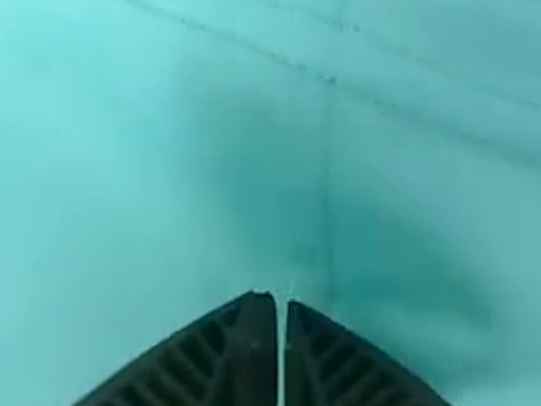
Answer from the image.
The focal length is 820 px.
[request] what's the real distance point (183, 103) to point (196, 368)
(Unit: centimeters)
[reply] 5.8 centimetres
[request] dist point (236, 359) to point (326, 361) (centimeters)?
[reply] 1.3 centimetres
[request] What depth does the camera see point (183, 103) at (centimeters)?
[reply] 15.5 centimetres
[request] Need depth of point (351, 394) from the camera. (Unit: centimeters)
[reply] 10.9 centimetres
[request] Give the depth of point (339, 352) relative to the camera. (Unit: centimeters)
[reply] 11.8 centimetres
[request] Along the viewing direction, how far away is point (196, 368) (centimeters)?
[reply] 11.5 centimetres
